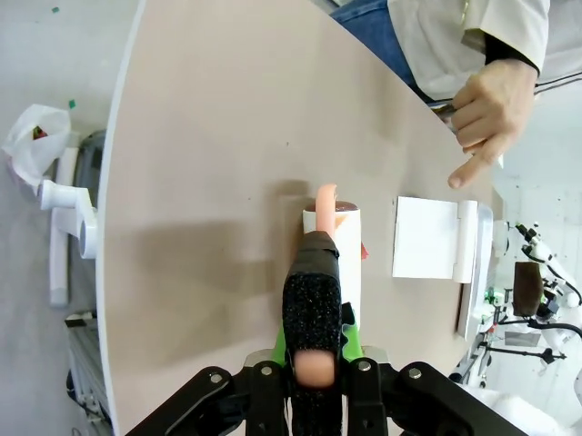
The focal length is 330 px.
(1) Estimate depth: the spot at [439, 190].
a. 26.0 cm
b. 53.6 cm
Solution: b. 53.6 cm
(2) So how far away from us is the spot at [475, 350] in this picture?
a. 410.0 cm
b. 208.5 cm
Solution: b. 208.5 cm
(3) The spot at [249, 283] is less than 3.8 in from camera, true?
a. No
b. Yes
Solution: a. No
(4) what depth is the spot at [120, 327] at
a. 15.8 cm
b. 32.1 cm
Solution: a. 15.8 cm
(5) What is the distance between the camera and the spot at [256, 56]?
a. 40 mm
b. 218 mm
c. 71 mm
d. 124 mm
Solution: b. 218 mm
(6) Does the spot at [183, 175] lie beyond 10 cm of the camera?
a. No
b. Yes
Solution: b. Yes
